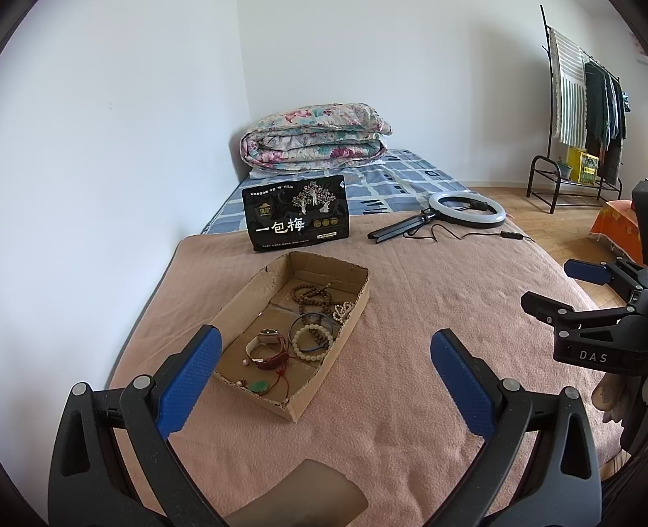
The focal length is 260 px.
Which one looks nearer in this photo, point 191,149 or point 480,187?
point 191,149

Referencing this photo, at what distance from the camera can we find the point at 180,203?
0.661 m

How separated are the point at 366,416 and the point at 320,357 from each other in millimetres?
106

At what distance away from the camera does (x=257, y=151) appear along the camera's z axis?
1119 millimetres

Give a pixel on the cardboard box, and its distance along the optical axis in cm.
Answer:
[348,327], 34.5 cm

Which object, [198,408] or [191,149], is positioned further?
[191,149]

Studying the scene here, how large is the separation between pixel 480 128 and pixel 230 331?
2070 mm

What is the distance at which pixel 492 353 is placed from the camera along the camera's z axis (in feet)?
0.998

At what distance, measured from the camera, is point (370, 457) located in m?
0.223

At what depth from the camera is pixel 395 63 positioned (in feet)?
4.087

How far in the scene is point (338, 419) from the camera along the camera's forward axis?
0.269 metres

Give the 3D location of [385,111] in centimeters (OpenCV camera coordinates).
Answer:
(40.8, -100.3, 145.0)

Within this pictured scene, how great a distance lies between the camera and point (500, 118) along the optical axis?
140.9cm

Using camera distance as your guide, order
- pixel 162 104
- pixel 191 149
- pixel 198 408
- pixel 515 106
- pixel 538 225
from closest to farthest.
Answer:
pixel 198 408
pixel 162 104
pixel 191 149
pixel 538 225
pixel 515 106

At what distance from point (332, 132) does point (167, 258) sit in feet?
3.027

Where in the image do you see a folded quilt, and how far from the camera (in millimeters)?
(313, 136), 1114 millimeters

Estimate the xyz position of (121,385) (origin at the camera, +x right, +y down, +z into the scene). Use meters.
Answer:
(-0.340, 0.209, 0.291)

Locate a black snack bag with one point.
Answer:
[298,219]

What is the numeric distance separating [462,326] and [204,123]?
102.8 centimetres

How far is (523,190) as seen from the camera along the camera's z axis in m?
1.680
